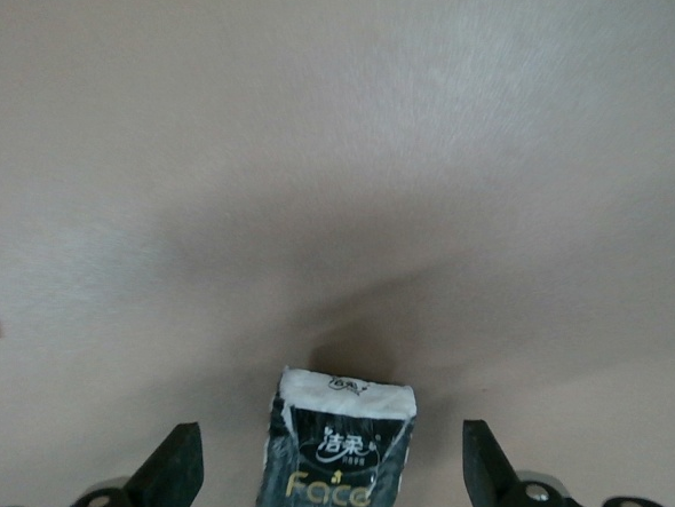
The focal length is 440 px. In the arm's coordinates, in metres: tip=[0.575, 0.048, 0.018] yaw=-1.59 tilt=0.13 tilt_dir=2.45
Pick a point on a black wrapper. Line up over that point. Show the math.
Black wrapper: pixel (336, 474)
Spot straight below the gripper: (333, 427)
Gap right in the picture: about 0.000 m
Gap up in the picture: about -0.018 m
Picture right, in the arm's axes = (cos(yaw), sin(yaw)) = (cos(-1.59), sin(-1.59)) = (-0.019, -1.000)
Picture up, in the arm's axes = (-sin(yaw), cos(yaw)) = (1.000, -0.019)
Move = gap right * picture right + gap up * picture up = 0.000 * (-0.019, -1.000) + (-0.018) * (1.000, -0.019) = (-0.018, 0.000) m
Target = tip + move = (0.575, 0.048) + (-0.018, 0.000) = (0.557, 0.048) m
Distance to move = sqrt((-0.018)^2 + 0.000^2) = 0.018 m
Lined up already (within 0.02 m)? 0.018 < 0.02, so yes
